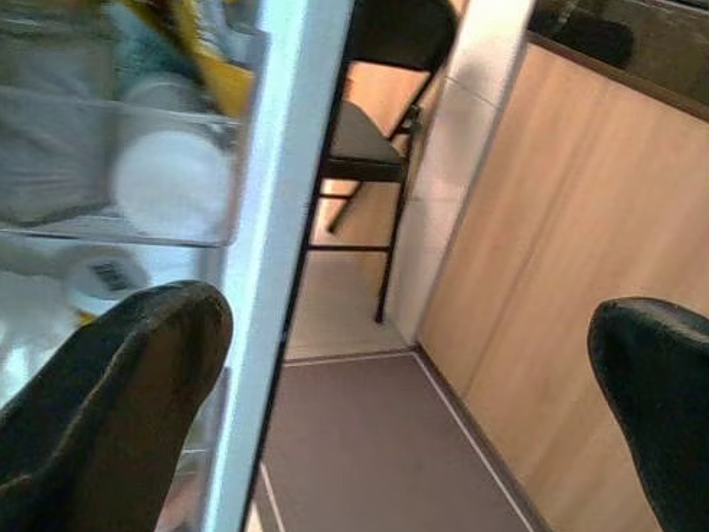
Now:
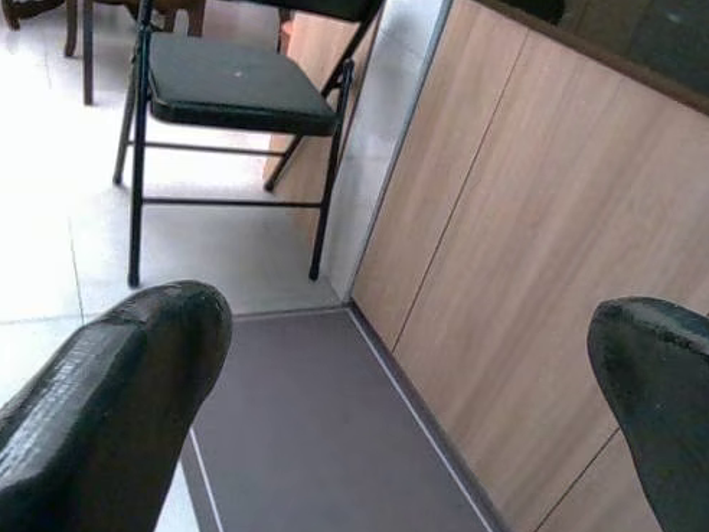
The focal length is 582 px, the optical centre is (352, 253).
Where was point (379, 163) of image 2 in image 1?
[448, 208]
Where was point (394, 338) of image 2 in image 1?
[464, 384]
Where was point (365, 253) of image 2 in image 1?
[432, 297]
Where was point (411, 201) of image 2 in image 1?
[481, 246]
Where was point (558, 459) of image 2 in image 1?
[649, 521]
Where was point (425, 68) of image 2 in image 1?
[496, 115]
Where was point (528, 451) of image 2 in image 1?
[614, 511]
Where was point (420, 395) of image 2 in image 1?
[492, 445]
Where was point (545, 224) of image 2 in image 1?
[629, 274]
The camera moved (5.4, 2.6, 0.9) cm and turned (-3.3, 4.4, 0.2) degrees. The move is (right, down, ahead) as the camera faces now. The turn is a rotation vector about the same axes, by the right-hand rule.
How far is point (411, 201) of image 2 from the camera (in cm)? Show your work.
Match in image 1: (481, 246)
Lens distortion: small
With the camera's turn undone = (481, 246) rotated by (3.3, -4.4, -0.2) degrees = (435, 212)
Disparity in x = 435 - 411 = 24 px
Pixels from centre = 435 - 352 = 83 px
Depth = (focal length * move right - pixels from centre * move ahead) / disparity = (582 * 5.4 - 83 * 0.9) / 24 = (3142.8 - 74.7) / 24 = 3068.1 / 24 = 127.8 cm
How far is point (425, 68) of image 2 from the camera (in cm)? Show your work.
Match in image 1: (496, 115)
Lens distortion: small
With the camera's turn undone = (496, 115) rotated by (3.3, -4.4, -0.2) degrees = (451, 81)
Disparity in x = 451 - 425 = 26 px
Pixels from centre = 451 - 352 = 99 px
Depth = (focal length * move right - pixels from centre * move ahead) / disparity = (582 * 5.4 - 99 * 0.9) / 26 = (3142.8 - 89.1) / 26 = 3053.7 / 26 = 117.4 cm
